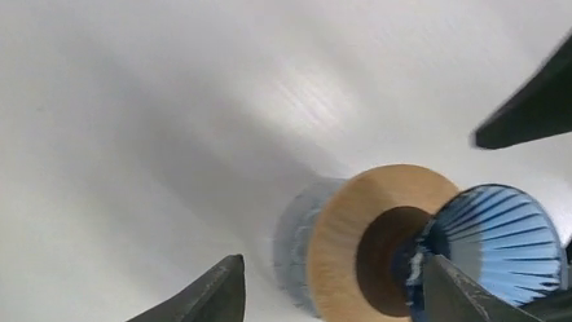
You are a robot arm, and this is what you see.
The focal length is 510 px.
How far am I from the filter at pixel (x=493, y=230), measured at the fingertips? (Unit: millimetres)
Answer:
Around 139mm
